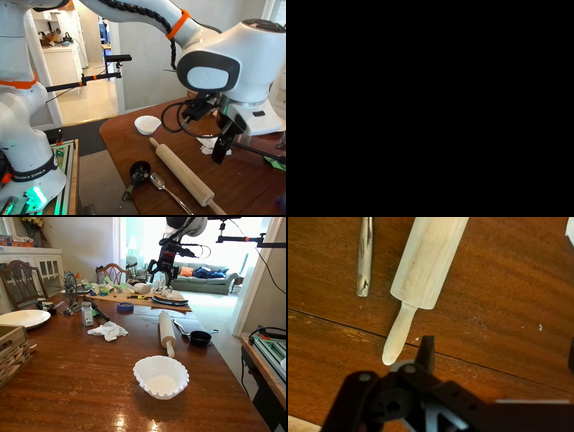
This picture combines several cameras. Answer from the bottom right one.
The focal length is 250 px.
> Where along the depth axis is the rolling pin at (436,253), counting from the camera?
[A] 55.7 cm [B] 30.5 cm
[B] 30.5 cm
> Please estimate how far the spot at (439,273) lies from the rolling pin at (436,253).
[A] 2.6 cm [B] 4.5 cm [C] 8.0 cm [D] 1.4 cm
[A] 2.6 cm
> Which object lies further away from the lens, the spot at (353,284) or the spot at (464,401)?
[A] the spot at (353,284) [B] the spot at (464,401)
[A] the spot at (353,284)
